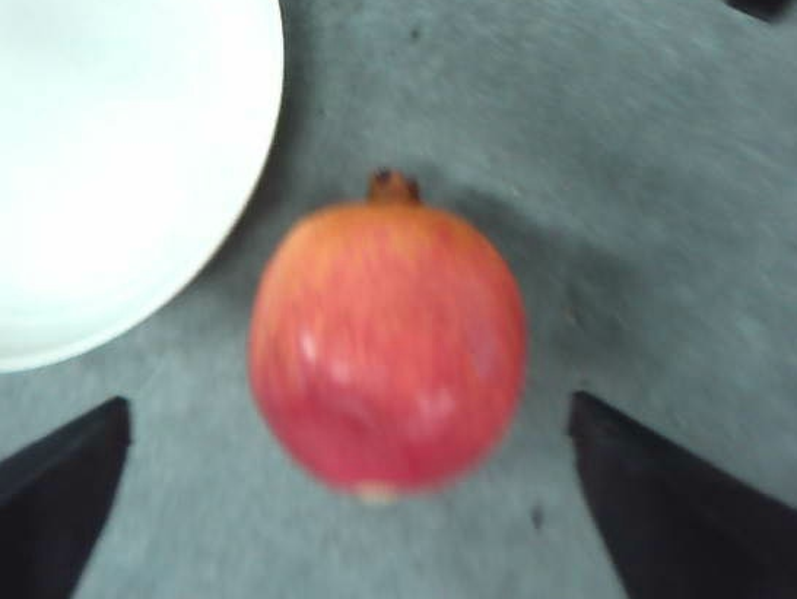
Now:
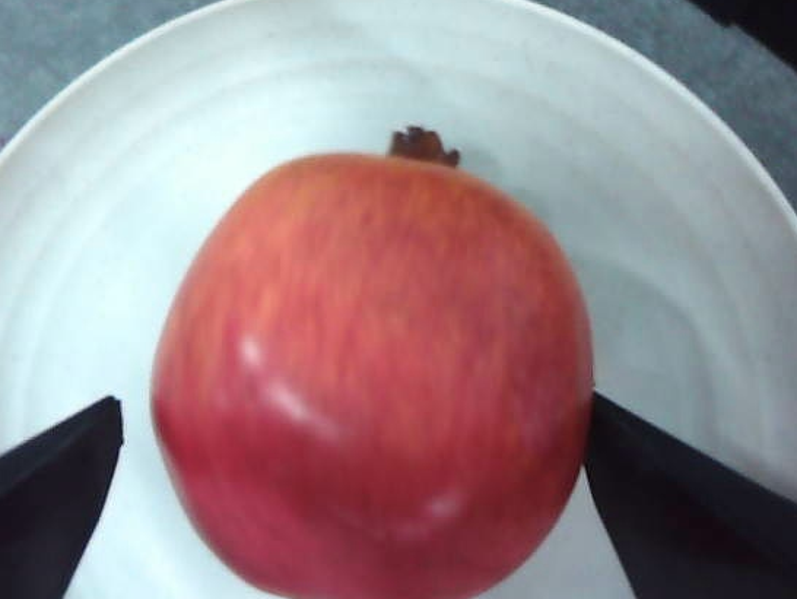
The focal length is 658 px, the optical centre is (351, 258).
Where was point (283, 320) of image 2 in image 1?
moved
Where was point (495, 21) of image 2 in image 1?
out of view
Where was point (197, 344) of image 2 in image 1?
moved
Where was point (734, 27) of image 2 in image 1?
out of view
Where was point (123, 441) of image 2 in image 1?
on the gripper
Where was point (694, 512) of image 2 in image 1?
on the gripper
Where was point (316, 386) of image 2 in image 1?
moved
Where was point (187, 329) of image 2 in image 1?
moved
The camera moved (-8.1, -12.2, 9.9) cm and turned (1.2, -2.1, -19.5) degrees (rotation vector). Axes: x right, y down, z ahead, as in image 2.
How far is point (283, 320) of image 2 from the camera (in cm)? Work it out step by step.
Match in image 1: it moved, so can't triangulate
Depth ≈ 9.1 cm
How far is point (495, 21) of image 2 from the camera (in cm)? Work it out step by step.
Match in image 1: out of view, so can't triangulate
Depth ≈ 15.3 cm
